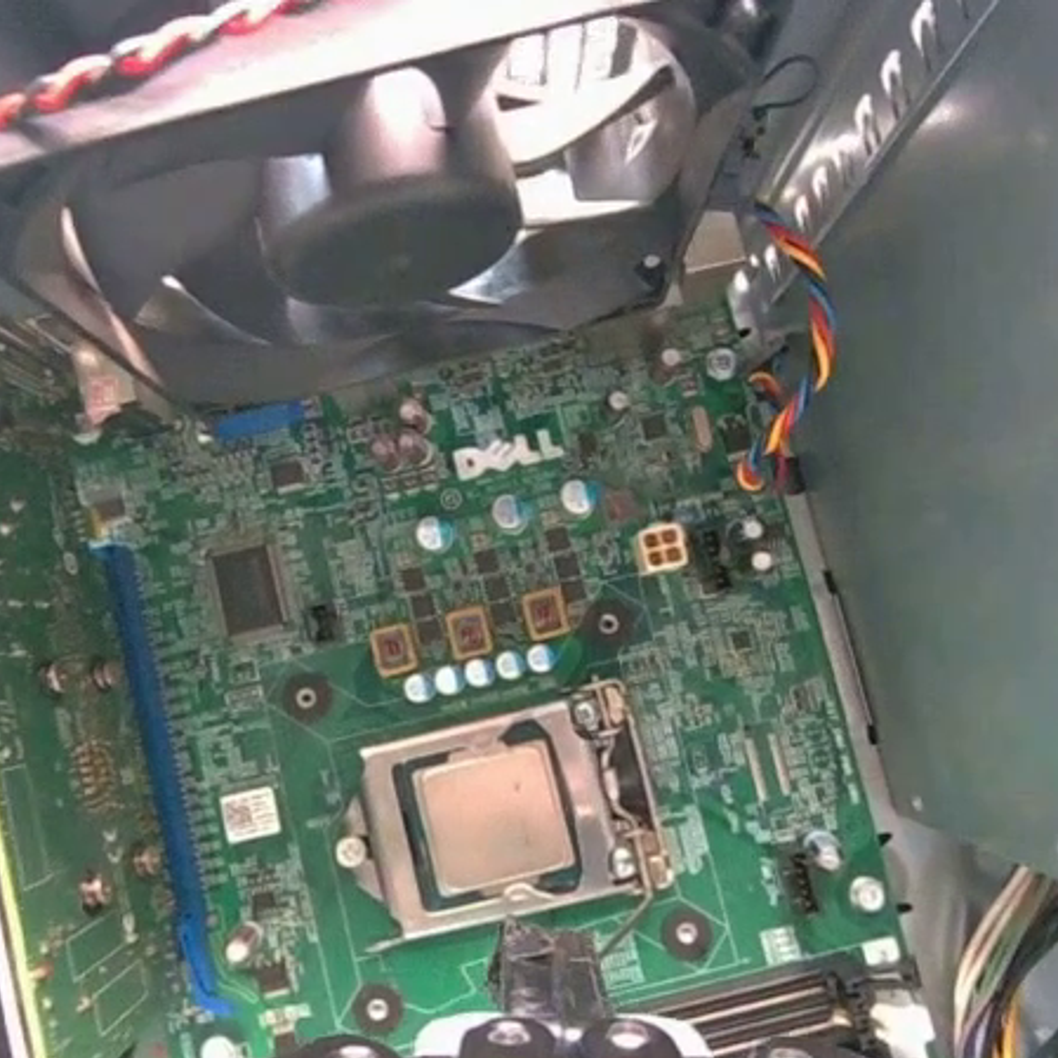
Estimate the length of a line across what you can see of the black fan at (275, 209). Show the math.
Physical size ~ 9.2 cm
Endpoints: (13, 275), (747, 92)
Size in the image = sqrt((747 - 13)**2 + (275 - 92)**2) = 756 px
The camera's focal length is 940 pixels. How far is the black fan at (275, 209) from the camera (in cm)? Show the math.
Distance = focal length * physical size / size in the image = 940 * 9.2 / 756 = 11.4 cm
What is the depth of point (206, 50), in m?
0.09
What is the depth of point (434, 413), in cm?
23.3
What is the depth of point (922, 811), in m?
0.21
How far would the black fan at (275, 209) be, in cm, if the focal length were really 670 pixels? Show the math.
Distance = focal length * physical size / size in the image = 670 * 9.2 / 756 = 8.2 cm
